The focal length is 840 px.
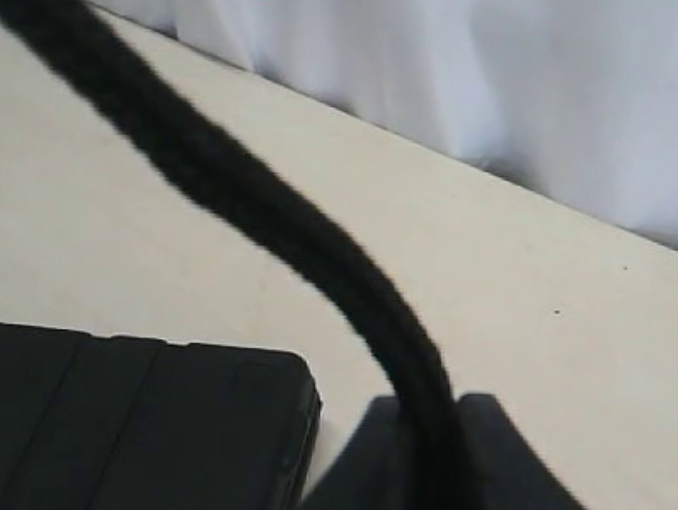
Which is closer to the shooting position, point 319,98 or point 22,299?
point 22,299

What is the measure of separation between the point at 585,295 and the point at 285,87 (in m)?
0.298

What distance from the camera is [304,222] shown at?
0.087 meters

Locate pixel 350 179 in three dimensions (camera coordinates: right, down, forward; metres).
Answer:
(0.008, -0.052, 0.582)

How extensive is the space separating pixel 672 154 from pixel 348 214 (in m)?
0.207

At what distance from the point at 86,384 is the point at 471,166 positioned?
307mm

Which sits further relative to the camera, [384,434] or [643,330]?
[643,330]

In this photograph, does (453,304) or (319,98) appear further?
(319,98)

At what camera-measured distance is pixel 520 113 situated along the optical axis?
0.541 m

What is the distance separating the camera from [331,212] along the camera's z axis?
0.561 m

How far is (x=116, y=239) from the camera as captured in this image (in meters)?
0.556

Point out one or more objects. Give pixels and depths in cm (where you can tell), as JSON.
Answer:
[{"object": "black case", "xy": [70, 447], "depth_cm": 37.8}, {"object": "black cord", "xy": [206, 161]}]

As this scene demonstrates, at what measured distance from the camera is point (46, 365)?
41.1 cm

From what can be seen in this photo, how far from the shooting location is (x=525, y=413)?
1.453 feet

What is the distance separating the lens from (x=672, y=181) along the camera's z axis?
1.624ft

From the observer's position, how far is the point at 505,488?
8.7cm

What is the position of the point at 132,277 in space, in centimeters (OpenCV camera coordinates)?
(-12.7, 1.4, 53.2)

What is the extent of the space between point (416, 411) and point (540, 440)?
34.8 cm
